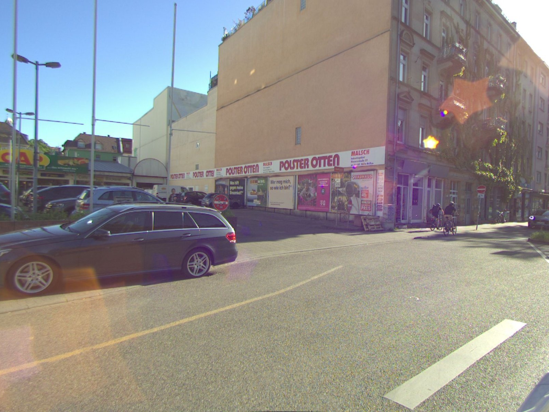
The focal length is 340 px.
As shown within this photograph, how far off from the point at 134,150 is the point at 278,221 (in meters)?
67.1

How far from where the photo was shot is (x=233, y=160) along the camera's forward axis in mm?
35681

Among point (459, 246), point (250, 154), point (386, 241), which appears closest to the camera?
point (459, 246)

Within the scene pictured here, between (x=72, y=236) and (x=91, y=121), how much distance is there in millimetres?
6011

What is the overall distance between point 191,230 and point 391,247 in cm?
782

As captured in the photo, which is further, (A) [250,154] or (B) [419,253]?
(A) [250,154]

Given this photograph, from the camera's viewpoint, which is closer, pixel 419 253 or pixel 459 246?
pixel 419 253

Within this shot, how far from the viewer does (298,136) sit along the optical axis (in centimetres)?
2631

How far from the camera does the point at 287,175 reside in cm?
2708

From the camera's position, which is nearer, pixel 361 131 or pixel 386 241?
pixel 386 241

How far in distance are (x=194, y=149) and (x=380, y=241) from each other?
36.6m

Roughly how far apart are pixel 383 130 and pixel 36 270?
58.4ft

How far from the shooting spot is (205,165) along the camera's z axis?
42.9 metres

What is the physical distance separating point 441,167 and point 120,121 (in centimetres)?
2032

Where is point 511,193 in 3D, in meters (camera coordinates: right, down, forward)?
(22.77, -1.15, 32.06)

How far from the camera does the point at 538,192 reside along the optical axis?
3899 centimetres

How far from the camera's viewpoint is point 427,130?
22.3 metres

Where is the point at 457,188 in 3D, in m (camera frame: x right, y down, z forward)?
(14.08, -1.28, 25.80)

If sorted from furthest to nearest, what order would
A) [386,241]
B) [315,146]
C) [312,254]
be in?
[315,146], [386,241], [312,254]

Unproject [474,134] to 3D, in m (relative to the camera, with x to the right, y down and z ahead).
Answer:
(15.91, -5.44, 26.47)

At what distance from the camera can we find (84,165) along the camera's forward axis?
4742 centimetres

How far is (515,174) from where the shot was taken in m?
33.5

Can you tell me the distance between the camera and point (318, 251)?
36.9 feet
